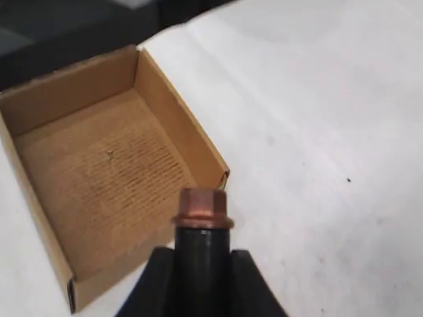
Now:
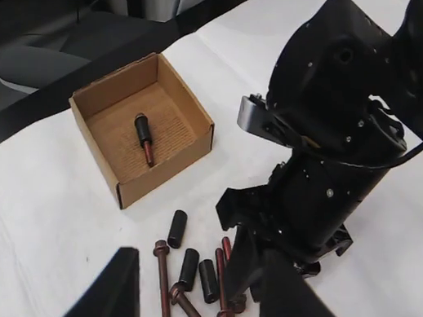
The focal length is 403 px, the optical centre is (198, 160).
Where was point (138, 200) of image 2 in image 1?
[103, 294]
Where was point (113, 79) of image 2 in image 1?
[70, 79]
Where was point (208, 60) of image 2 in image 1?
[205, 65]
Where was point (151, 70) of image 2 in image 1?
[127, 70]
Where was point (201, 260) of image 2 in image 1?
out of view
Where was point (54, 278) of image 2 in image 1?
out of view
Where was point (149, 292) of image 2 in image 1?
out of view
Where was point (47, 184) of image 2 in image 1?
out of view
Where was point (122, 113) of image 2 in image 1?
[80, 133]
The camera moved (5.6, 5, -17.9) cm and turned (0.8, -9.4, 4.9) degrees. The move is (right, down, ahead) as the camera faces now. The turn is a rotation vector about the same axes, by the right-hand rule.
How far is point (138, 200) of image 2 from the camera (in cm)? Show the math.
Match in image 1: (103, 294)
Lens distortion: small
Without the rotation = (103, 294) rotated by (-0.8, 9.4, -4.9) degrees = (182, 302)
Parallax in y = 302 - 200 = 102 px
Pixels from centre = 302 - 160 = 142 px
Depth = (focal length * move down - pixels from centre * move ahead) / parallax = (403 * 5 - 142 * (-17.9)) / 102 = (2015 - (-2541.8)) / 102 = 4556.8 / 102 = 44.7 cm
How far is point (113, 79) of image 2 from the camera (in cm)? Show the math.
Match in image 1: (70, 79)
Lens distortion: small
Without the rotation = (70, 79) rotated by (-0.8, 9.4, -4.9) degrees = (134, 96)
Parallax in x = 134 - 113 = 21 px
Pixels from centre = 134 - 198 = -64 px
Depth = (focal length * move right - pixels from centre * move ahead) / parallax = (403 * 5.6 - (-64) * (-17.9)) / 21 = (2256.8 - 1145.6) / 21 = 1111.2 / 21 = 52.9 cm
